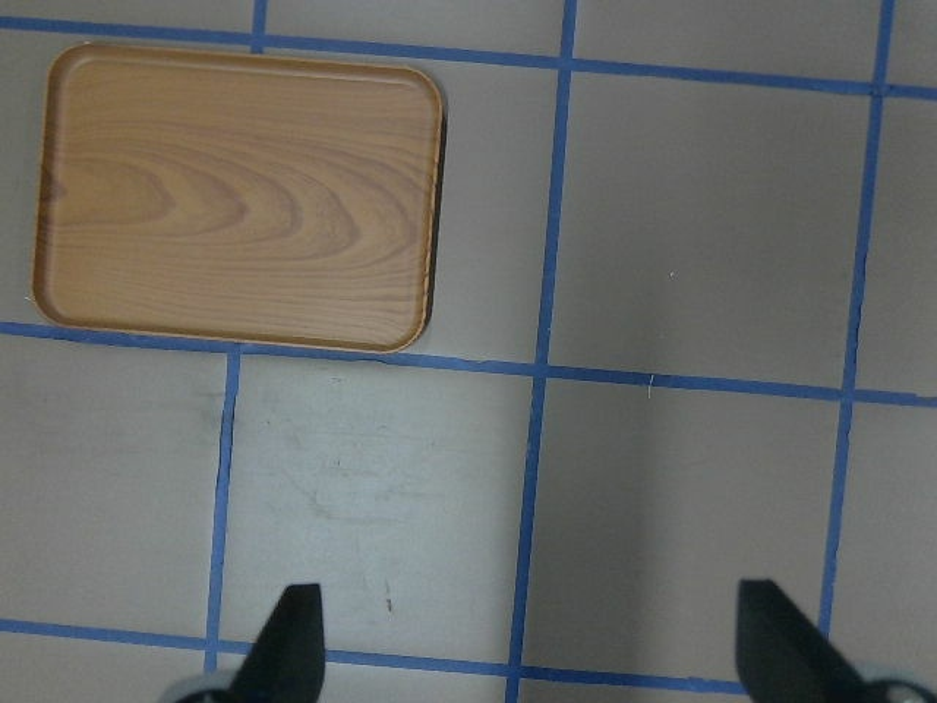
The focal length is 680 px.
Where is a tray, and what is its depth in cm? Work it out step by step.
Position in the image: (245, 198)
Opposite edges: (43, 181), (434, 213)
Span in the image = √((434 − 43)² + (213 − 181)²) = 392 px
Real span ≈ 30.8 cm
Distance from the camera = focal length × real span / span in the image = 680 × 30.8 / 392 = 53.4 cm
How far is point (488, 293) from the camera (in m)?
0.531
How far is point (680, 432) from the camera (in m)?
0.532
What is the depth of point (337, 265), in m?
0.530
